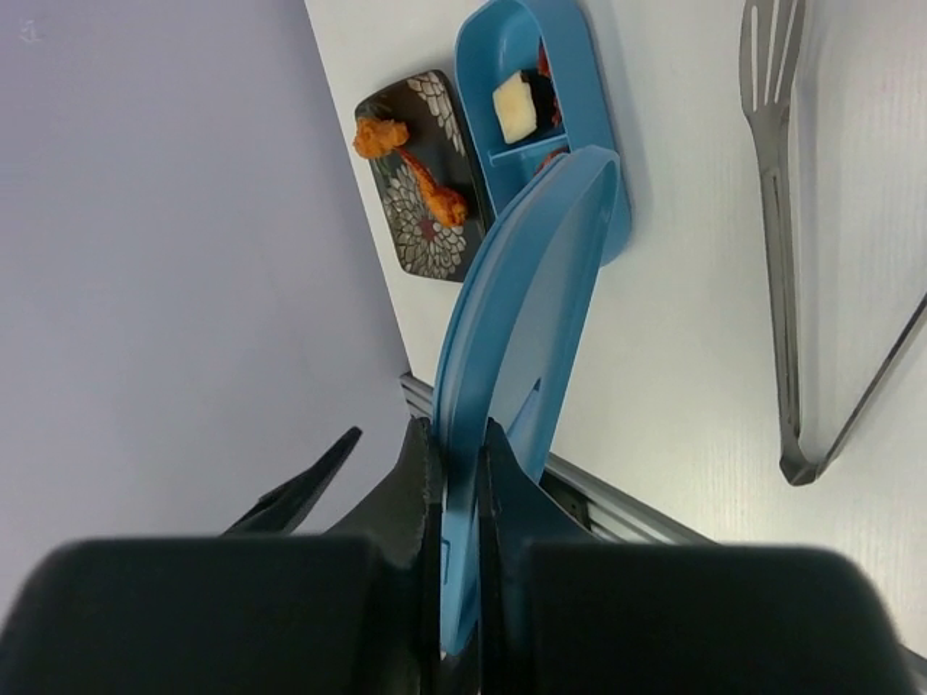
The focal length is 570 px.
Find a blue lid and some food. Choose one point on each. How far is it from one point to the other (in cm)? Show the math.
Blue lid: at (523, 303), depth ≈ 10.4 cm
Food: at (523, 100), depth ≈ 38.7 cm
Difference in the image plane ≈ 16.7 cm
Depth difference = 38.7 - 10.4 = 28.3 cm
Distance = √(difference in the image plane² + depth difference²) = √(16.7² + 28.3²) = 32.9 cm
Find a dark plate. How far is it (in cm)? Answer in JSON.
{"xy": [436, 252], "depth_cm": 61.4}
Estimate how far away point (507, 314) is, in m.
0.10
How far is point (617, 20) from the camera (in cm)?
33.5
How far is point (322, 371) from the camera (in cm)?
83.0
